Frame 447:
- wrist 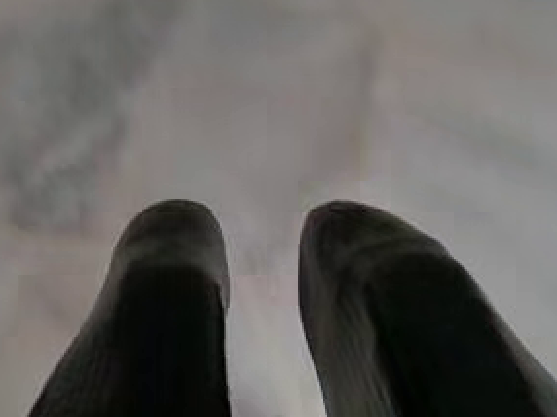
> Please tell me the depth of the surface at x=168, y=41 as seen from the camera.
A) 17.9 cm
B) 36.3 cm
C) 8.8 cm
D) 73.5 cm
D
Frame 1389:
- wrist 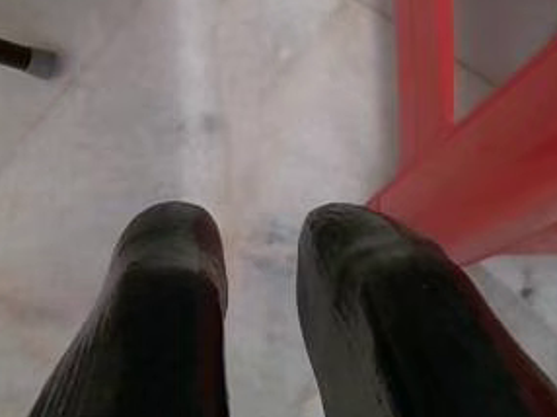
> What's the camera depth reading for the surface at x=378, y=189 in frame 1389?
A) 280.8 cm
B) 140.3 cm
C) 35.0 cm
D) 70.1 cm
D
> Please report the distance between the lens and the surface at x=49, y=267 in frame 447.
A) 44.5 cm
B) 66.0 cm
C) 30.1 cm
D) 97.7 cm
B
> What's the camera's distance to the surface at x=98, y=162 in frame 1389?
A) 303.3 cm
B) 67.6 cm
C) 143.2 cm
B
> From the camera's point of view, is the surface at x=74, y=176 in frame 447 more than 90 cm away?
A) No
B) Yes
A
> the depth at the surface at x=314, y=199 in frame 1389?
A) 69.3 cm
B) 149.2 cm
A
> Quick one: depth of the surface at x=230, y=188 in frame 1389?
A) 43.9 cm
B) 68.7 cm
B
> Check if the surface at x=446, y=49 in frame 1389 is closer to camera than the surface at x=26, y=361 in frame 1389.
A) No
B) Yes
B
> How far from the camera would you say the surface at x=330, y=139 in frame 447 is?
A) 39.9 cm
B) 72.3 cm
B
